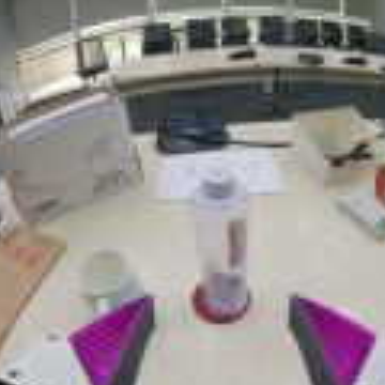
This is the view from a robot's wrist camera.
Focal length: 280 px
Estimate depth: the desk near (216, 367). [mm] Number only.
325
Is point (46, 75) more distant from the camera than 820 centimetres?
nope
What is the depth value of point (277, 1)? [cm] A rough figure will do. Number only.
432
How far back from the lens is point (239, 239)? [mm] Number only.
284
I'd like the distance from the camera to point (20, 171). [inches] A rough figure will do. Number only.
21
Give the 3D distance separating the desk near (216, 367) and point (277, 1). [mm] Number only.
5827
